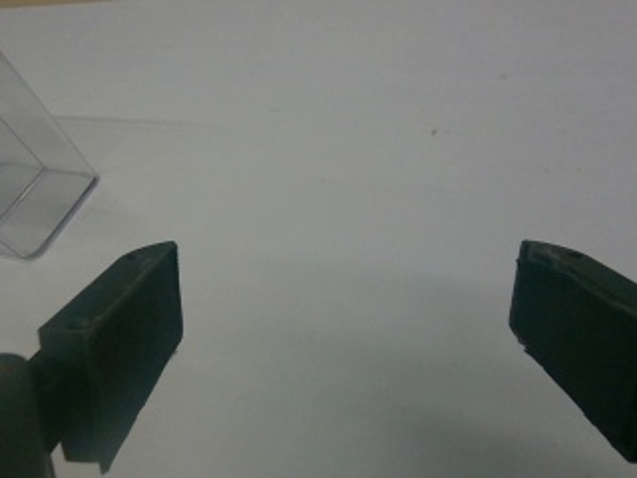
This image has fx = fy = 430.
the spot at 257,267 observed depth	0.178 meters
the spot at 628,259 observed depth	0.151 meters
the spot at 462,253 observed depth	0.164 meters
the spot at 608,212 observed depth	0.163 meters
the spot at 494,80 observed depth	0.219 meters
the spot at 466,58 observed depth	0.235 meters
